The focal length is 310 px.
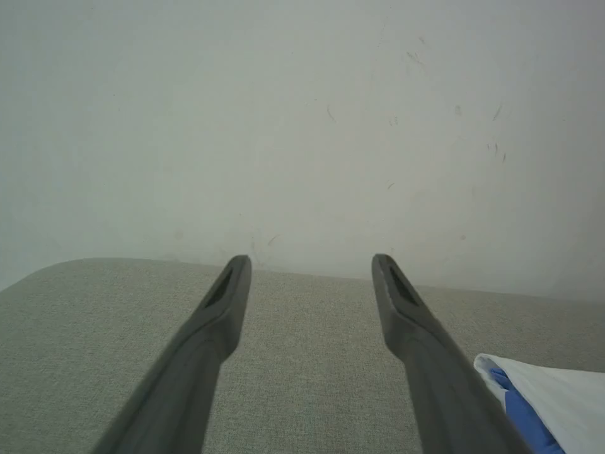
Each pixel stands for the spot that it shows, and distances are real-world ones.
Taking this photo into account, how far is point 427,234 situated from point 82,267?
0.543 metres

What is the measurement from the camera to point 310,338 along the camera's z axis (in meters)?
0.307

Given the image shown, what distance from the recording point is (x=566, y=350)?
0.940 feet

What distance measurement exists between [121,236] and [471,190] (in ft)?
2.063

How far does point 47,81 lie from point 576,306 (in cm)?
79.8

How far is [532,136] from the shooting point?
0.465m

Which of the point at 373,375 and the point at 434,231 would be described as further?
the point at 434,231

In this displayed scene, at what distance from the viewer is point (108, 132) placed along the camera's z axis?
1.657ft

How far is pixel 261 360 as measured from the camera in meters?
0.281

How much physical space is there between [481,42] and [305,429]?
51.9 centimetres

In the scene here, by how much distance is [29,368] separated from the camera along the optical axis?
27.2 cm

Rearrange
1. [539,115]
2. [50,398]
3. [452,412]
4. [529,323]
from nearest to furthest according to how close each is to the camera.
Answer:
[452,412]
[50,398]
[529,323]
[539,115]

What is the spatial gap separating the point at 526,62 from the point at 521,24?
52mm

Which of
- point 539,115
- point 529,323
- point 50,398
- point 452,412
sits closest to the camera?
point 452,412

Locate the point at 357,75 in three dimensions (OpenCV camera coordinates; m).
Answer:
(0.080, -0.224, 0.447)

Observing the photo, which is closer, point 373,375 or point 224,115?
point 373,375

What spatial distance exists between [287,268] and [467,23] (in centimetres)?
48.6

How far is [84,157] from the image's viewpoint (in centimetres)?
52.7

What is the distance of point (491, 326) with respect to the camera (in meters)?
0.315

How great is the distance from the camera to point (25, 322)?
0.331 meters

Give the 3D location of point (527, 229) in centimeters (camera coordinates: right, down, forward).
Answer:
(40.4, 0.6, 53.1)

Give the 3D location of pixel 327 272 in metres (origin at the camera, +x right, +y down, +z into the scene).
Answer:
(0.047, 0.087, 0.593)

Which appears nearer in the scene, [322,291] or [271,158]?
[322,291]
